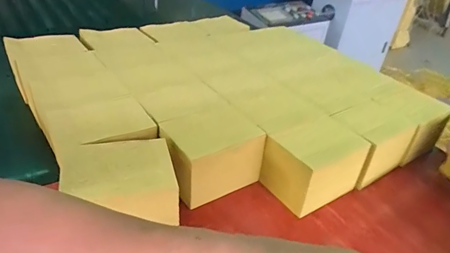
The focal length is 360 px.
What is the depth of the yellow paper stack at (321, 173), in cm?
70.0
